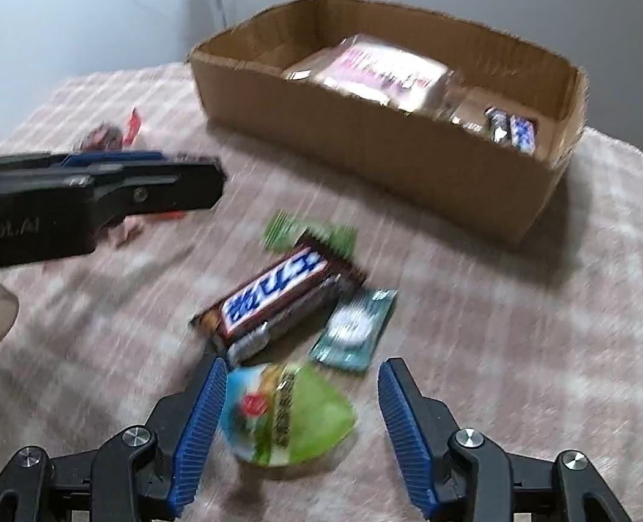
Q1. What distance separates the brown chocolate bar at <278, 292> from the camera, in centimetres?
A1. Somewhere near 15.7 centimetres.

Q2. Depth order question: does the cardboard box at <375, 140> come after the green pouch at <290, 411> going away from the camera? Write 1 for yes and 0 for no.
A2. 1

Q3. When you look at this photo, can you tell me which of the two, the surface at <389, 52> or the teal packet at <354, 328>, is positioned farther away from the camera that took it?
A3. My answer is the surface at <389, 52>.

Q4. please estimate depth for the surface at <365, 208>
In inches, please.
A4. It's about 8.4 inches away.

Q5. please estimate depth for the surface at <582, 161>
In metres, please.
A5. About 0.233 metres from the camera.

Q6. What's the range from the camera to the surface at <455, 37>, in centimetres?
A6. Somewhere near 26.3 centimetres.

